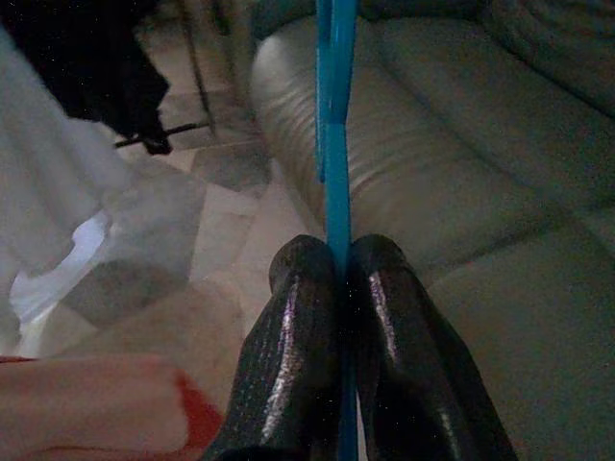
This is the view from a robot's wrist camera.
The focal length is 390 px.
the depth at pixel (x=493, y=254)?
1: 1.077 meters 2: 1.813 meters 3: 0.640 meters 4: 0.380 meters
=> 4
Compared with pixel (x=338, y=332), is pixel (x=3, y=330) closer to the camera?
1: Yes 2: No
=> 2
What distance separates pixel (x=581, y=413) from the camera?
1: 0.298 meters 2: 0.538 meters 3: 0.973 meters 4: 1.759 meters
=> 1
Identify whichever of pixel (x=207, y=279) and pixel (x=394, y=255) lies farther from the camera.
1: pixel (x=207, y=279) 2: pixel (x=394, y=255)
=> 1
Please report the distance between the lens and pixel (x=552, y=253).
1: 0.546 meters 2: 0.382 meters 3: 0.781 meters
=> 2
